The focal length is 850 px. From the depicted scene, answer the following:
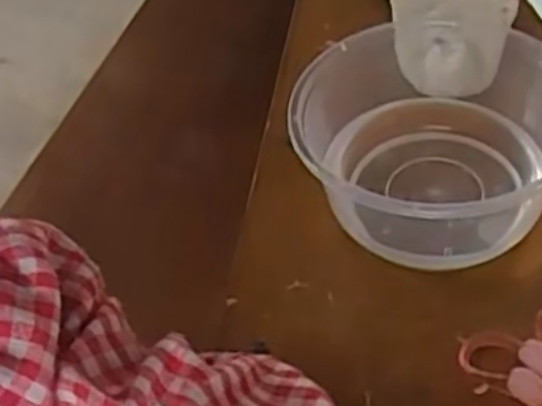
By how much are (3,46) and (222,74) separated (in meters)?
0.925

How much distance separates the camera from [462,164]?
14.77 inches

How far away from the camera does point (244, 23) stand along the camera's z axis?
84.8 centimetres

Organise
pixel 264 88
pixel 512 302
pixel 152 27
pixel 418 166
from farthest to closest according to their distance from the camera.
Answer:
1. pixel 152 27
2. pixel 264 88
3. pixel 418 166
4. pixel 512 302

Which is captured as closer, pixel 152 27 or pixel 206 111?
pixel 206 111

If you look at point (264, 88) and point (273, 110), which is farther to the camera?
point (264, 88)

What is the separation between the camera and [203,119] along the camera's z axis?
791 mm

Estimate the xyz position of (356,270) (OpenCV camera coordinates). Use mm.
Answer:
(36, 28, 360)

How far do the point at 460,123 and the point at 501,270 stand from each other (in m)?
0.071

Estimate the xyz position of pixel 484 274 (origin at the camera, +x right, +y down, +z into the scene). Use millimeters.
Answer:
(89, 30, 353)

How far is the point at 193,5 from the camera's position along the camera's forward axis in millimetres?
898

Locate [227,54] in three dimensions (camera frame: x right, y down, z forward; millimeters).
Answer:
(-42, -144, 818)

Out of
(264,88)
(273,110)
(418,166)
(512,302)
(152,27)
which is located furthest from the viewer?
(152,27)

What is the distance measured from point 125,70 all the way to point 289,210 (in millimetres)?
539

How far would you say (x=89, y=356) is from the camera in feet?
0.896

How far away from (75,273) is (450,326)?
0.483ft

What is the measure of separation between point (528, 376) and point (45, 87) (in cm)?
135.9

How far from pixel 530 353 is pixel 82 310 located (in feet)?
0.535

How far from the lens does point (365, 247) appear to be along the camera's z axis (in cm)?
36.3

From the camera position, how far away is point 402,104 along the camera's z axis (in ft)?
1.277

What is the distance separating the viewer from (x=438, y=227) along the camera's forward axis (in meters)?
0.354

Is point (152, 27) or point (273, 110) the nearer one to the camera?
point (273, 110)

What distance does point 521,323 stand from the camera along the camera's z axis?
13.16 inches
